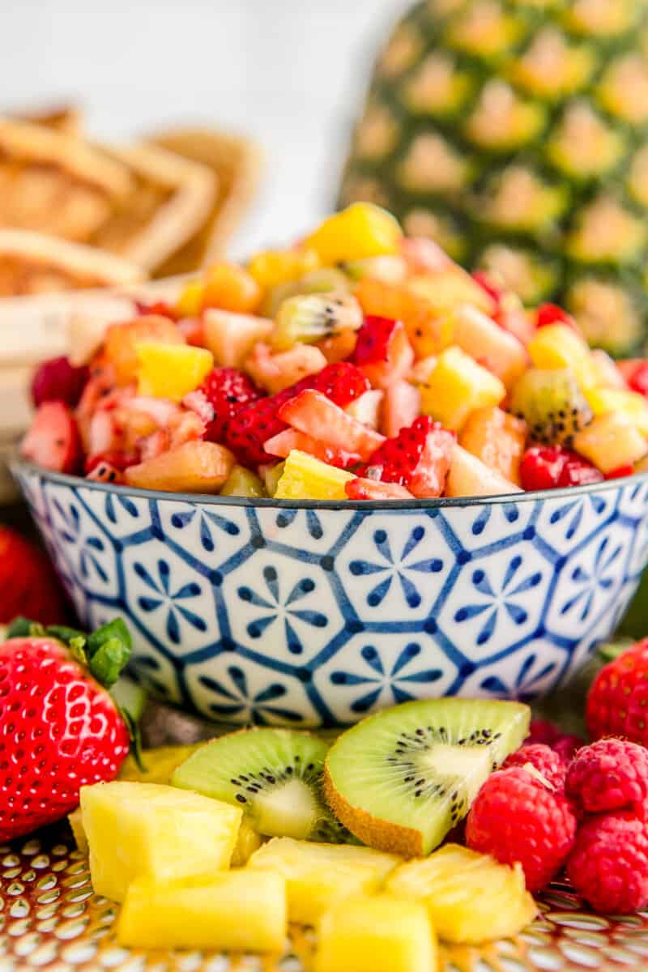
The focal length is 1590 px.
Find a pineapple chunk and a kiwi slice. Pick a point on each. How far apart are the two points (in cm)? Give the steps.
Pineapple chunk: pixel (164, 773), depth ~ 34.4 cm
Kiwi slice: pixel (418, 769), depth ~ 32.2 cm
Offset across the image ~ 5.4 cm
Depth offset = 34.4 - 32.2 = 2.2 cm
Total distance = sqrt(offset across the image**2 + depth offset**2) = sqrt(5.4**2 + 2.2**2) = 5.8 cm
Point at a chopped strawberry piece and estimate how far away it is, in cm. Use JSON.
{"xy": [269, 408], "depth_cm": 34.7}
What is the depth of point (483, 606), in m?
0.346
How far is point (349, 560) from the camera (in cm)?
33.2
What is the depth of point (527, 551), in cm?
34.1
